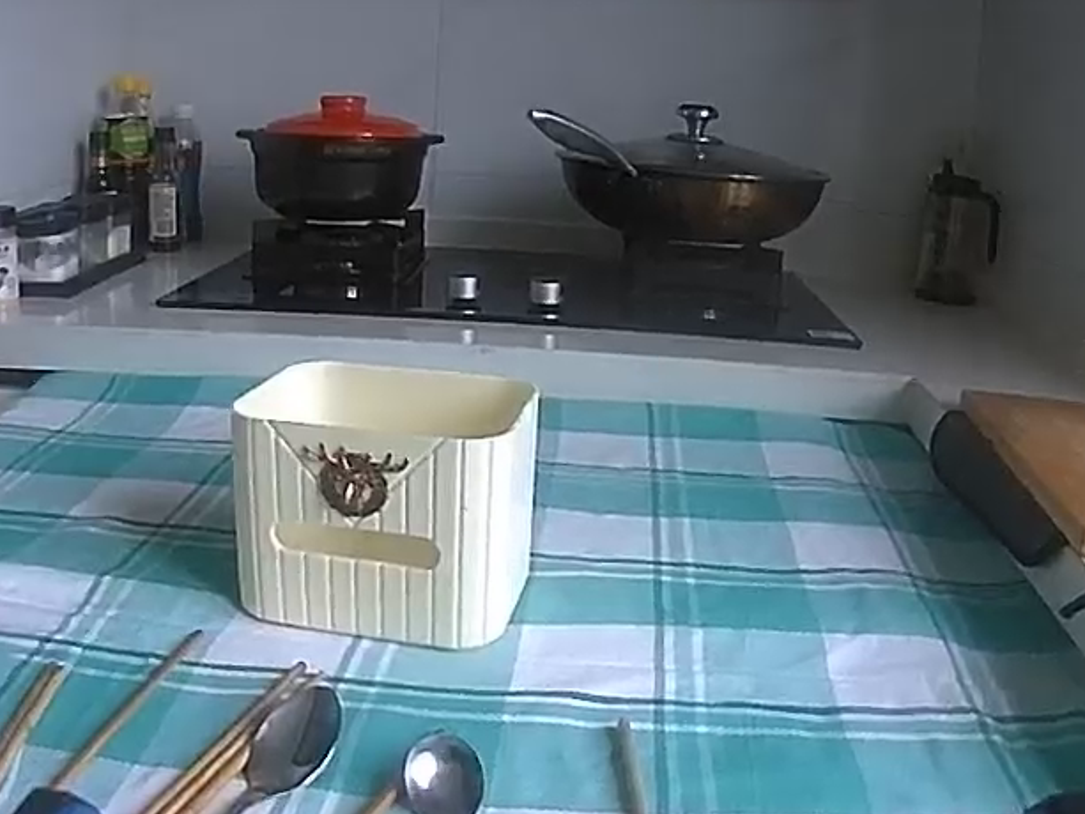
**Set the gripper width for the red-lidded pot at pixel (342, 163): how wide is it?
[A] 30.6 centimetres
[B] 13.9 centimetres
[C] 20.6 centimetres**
[C]

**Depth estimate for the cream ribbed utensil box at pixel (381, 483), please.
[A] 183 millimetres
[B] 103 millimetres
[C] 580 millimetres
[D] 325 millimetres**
[C]

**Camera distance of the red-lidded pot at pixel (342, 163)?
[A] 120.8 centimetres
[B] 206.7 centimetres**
[A]

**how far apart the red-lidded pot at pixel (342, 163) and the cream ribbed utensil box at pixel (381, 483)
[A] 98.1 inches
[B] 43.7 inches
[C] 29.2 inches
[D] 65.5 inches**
[C]

